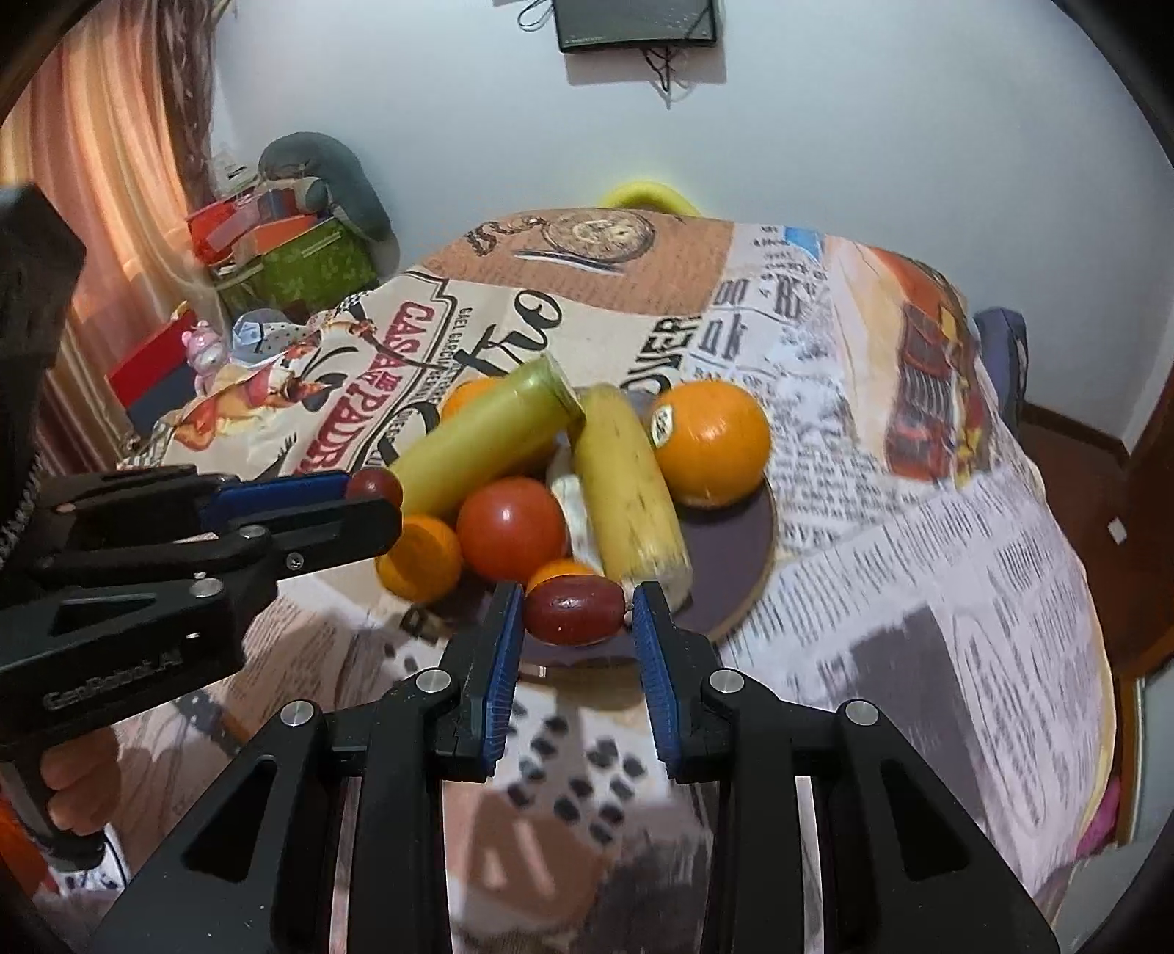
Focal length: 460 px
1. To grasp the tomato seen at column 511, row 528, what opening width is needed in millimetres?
46
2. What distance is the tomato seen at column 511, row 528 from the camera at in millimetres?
181
